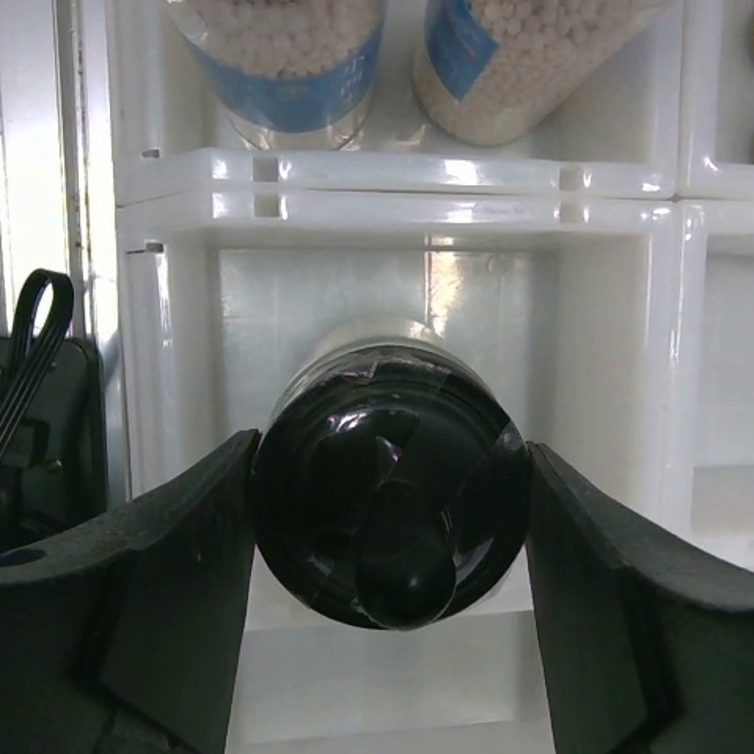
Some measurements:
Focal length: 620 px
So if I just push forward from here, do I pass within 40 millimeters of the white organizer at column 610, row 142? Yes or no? No.
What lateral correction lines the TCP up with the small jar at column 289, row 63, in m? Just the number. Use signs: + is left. 0.027
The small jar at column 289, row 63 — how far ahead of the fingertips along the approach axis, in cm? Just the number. 7.0
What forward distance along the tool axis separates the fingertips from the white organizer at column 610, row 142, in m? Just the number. 0.110
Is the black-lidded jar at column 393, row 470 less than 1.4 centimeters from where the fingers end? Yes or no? No.
